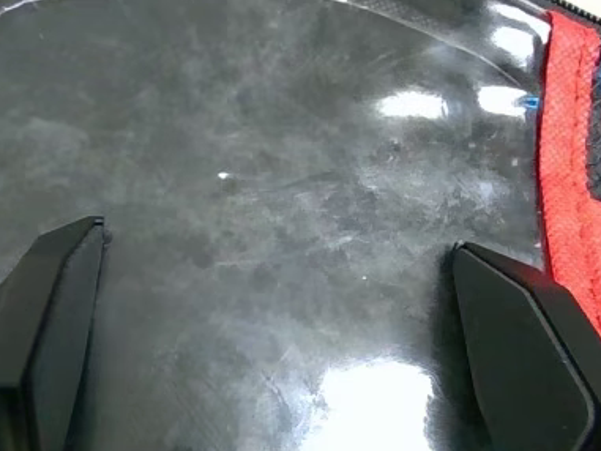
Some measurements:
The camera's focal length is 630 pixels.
what is distance of the point at (104, 84) to the camera
=> It's about 0.139 m away.
what is distance of the point at (324, 257) to the camera
=> It's about 0.131 m away.
what is distance of the point at (464, 409) to the camera
=> It's about 0.125 m away.
what is distance of the point at (18, 93) to the camera
=> It's about 0.135 m away.
what is distance of the point at (349, 404) to the camera
=> It's about 0.122 m away.
